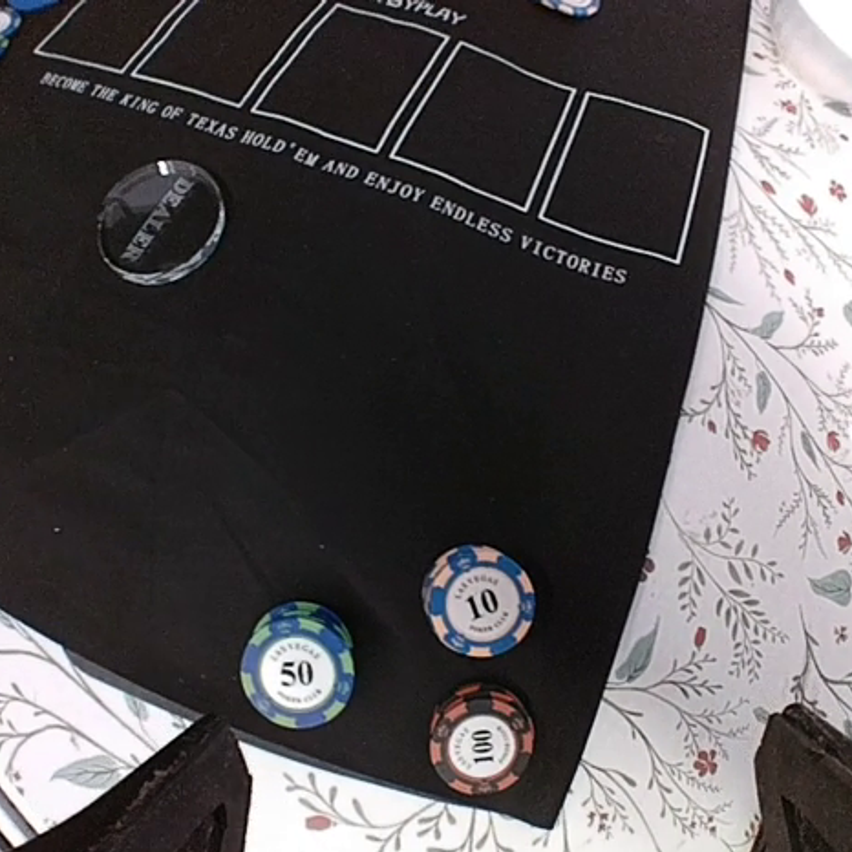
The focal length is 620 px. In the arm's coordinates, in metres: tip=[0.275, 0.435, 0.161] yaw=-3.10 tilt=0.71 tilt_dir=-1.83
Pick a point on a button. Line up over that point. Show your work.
Button: at (159, 220)
Where the gripper would land: (410, 656)
Gap right in the image ≈ -0.116 m
Gap up in the image ≈ 0.180 m
Image right, in the arm's axes = (cos(yaw), sin(yaw)) = (cos(-3.10), sin(-3.10)) = (-0.999, -0.042)
Image up, in the arm's axes = (-sin(yaw), cos(yaw)) = (0.042, -0.999)
Move = gap right × image right + gap up × image up = -0.116 × (-0.999, -0.042) + 0.180 × (0.042, -0.999) = (0.123, -0.175) m
Target = tip + move = (0.275, 0.435) + (0.123, -0.175) = (0.398, 0.260) m
Length of the move = √(0.123² + (-0.175)²) = 0.214 m
Lined up before moving (within 0.02 m)? 0.214 ≥ 0.02, so no
